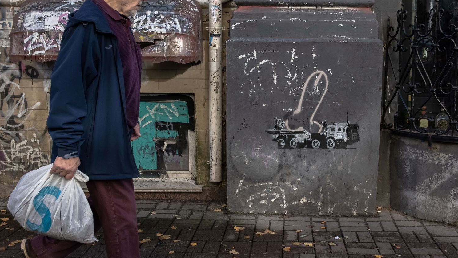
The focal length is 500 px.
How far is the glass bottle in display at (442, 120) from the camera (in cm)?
491.8
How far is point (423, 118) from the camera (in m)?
5.00
